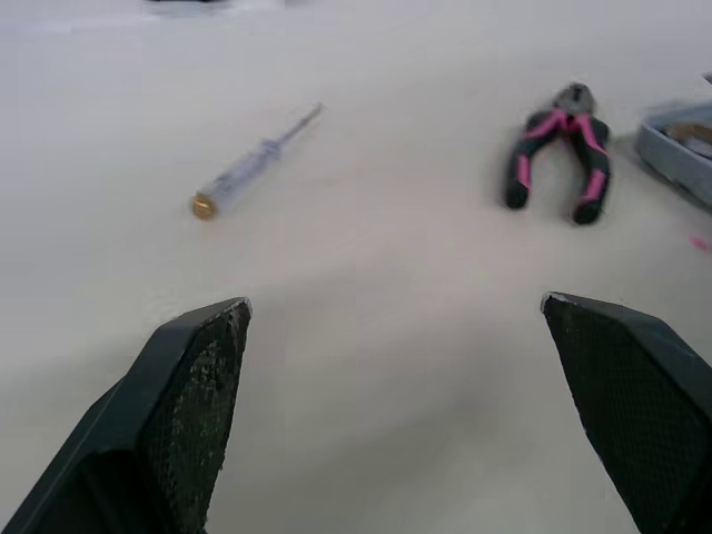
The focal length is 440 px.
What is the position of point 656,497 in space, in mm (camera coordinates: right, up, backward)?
(45, -35, -66)

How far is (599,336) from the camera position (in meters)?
0.081

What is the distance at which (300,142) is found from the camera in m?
0.261

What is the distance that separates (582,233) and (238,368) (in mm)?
179

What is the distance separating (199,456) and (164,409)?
1.5 cm

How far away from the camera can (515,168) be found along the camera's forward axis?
22.9 cm

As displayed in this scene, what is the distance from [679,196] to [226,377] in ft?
0.823

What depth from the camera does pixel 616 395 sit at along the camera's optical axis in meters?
0.076

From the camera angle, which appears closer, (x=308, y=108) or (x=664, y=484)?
(x=664, y=484)

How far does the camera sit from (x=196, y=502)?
69 millimetres

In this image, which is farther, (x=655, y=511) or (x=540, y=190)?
(x=540, y=190)

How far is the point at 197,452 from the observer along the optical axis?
2.75 inches

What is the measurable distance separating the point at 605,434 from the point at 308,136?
230 millimetres

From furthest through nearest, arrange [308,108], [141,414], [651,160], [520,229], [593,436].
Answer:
[308,108] → [651,160] → [520,229] → [593,436] → [141,414]

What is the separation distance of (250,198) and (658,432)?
0.197 meters

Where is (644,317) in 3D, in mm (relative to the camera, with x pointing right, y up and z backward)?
(50, -9, -76)

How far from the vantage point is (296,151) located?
255 mm

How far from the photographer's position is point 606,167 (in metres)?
0.222

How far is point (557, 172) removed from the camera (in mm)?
242

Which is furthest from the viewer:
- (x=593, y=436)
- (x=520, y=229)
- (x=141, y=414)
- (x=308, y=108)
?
(x=308, y=108)

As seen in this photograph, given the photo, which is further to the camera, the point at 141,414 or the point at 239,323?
the point at 239,323

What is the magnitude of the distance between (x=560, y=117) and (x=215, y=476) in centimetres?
26.9

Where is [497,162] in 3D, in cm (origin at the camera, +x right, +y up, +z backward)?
(7.9, 5.9, -24.8)
